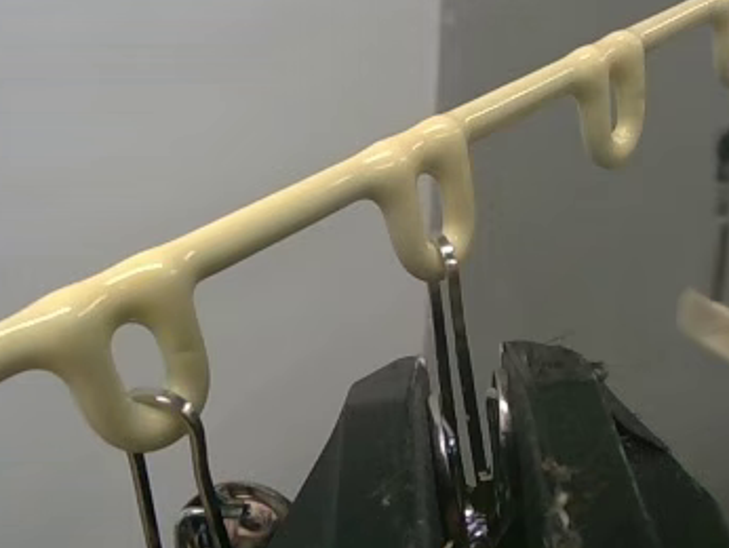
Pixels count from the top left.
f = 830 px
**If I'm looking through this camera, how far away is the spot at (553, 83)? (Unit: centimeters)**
13.8 cm or so.

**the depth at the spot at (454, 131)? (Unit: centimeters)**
Approximately 11.6 cm.

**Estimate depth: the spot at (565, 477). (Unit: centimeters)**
Roughly 7.2 cm.

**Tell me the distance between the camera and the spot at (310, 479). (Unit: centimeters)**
I'd say 8.0 cm.

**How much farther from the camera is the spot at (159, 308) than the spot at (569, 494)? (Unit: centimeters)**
Close to 2.5 cm.

